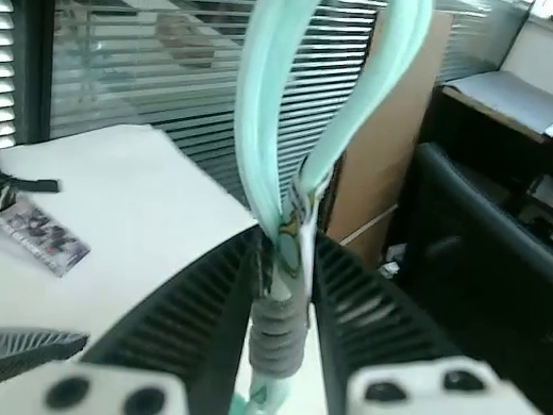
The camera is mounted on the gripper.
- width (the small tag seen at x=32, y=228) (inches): 1.8
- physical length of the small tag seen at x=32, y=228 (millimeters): 99
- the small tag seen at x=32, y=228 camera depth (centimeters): 52.5
